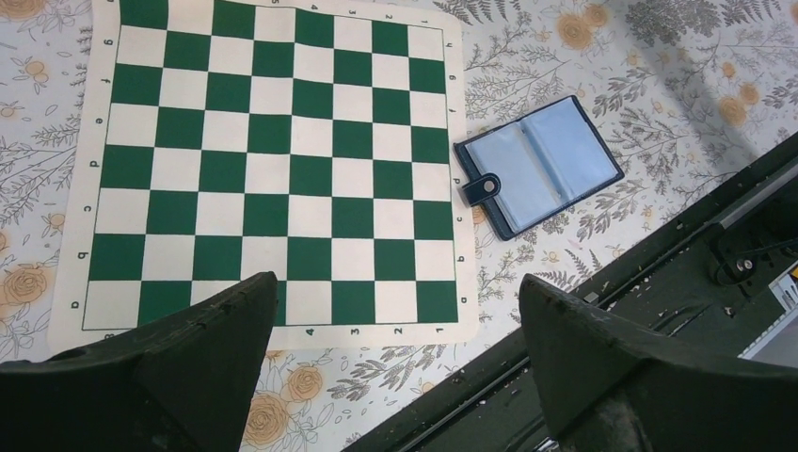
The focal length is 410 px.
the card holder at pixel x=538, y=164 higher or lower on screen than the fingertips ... higher
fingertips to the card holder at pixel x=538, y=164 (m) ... 0.295
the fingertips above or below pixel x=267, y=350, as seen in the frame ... above
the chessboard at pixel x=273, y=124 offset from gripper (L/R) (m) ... 0.112 to the left
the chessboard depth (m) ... 0.360
